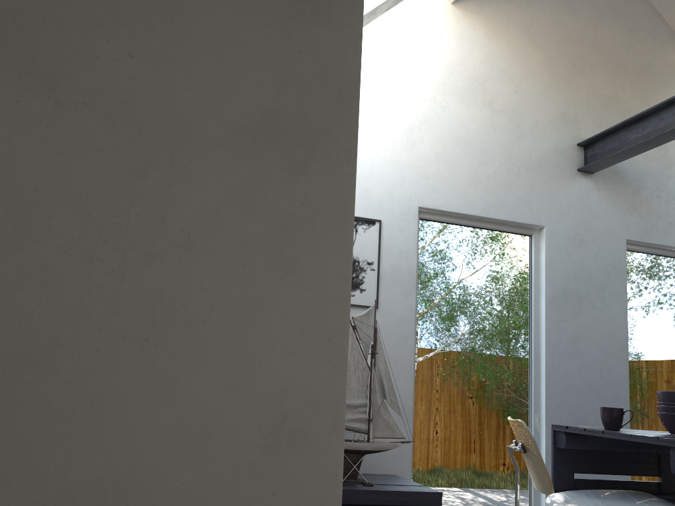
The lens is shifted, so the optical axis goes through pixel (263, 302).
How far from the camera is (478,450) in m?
3.83

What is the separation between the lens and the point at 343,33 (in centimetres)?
180

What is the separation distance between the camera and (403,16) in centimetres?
397

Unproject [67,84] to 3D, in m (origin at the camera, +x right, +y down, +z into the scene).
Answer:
(-0.54, -0.59, 1.57)

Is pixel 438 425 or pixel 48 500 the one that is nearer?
pixel 48 500

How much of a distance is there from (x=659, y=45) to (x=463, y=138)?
79.3 inches

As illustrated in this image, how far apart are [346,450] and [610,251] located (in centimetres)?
265

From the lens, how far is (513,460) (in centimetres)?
279

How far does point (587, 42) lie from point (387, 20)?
1.65 metres

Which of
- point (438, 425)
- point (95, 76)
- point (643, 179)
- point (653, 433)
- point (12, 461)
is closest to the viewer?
point (12, 461)

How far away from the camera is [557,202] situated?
13.5ft

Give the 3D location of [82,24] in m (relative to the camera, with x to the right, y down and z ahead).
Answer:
(-0.50, -0.77, 1.60)

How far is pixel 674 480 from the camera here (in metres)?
3.16

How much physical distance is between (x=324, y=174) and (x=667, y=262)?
391cm

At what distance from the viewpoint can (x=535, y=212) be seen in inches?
160

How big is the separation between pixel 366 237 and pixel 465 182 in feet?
2.81

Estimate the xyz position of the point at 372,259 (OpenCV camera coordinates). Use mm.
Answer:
(685, -275, 3695)

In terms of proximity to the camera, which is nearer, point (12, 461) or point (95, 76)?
point (12, 461)

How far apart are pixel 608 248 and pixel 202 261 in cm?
370

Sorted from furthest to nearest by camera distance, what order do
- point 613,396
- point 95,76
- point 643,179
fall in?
point 643,179 > point 613,396 > point 95,76

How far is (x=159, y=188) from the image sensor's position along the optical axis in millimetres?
1599

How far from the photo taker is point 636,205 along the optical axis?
14.0ft

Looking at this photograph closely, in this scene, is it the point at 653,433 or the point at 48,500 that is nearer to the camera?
the point at 48,500
